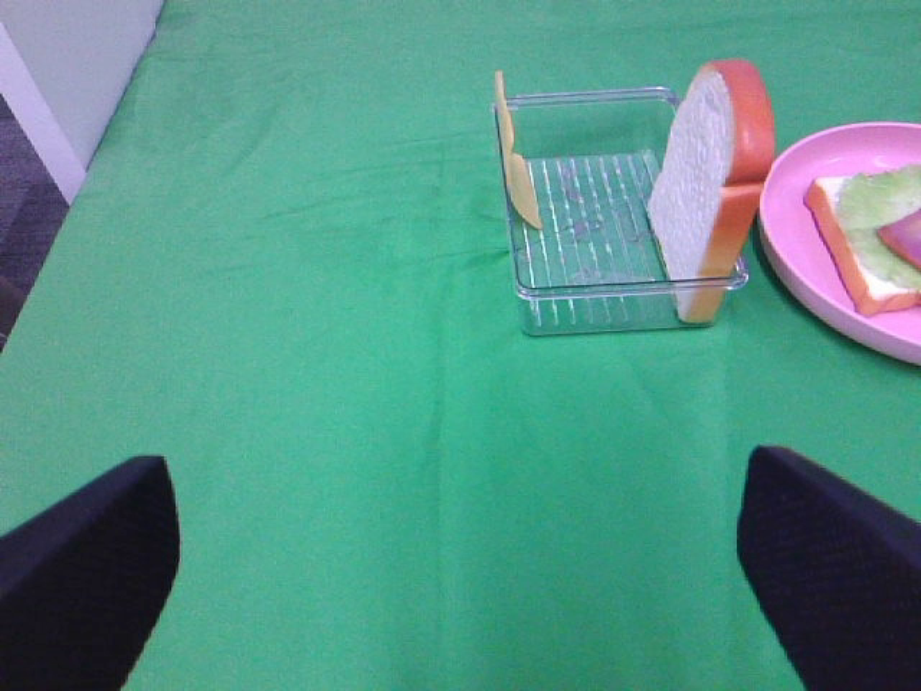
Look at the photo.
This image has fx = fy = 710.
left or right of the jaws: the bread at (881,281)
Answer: Right
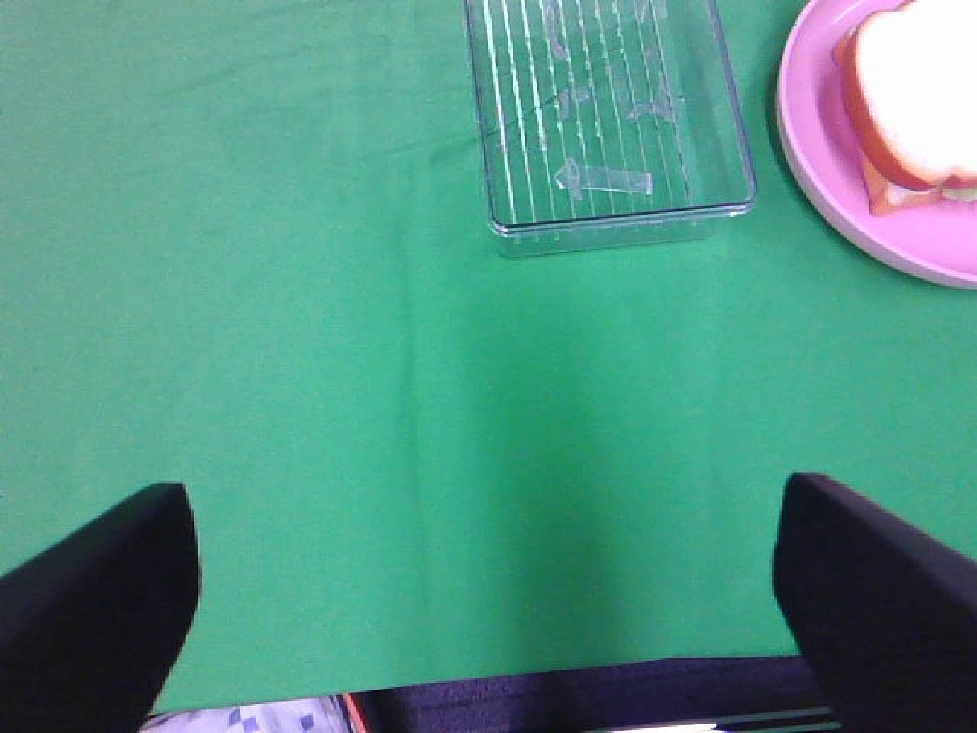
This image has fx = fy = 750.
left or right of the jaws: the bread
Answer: Right
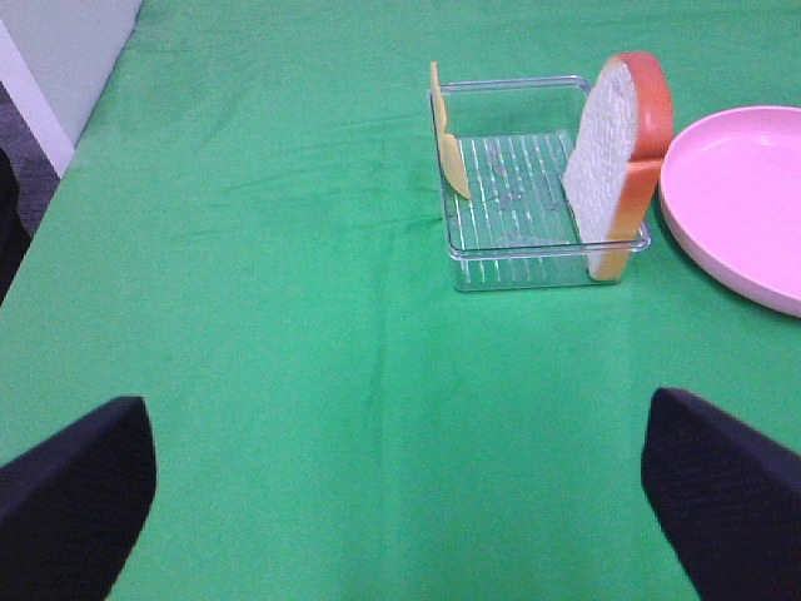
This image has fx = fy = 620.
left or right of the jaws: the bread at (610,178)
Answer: Right
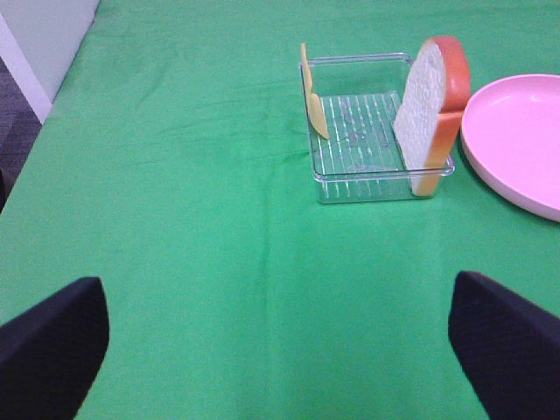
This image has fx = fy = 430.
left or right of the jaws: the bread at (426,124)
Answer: Right
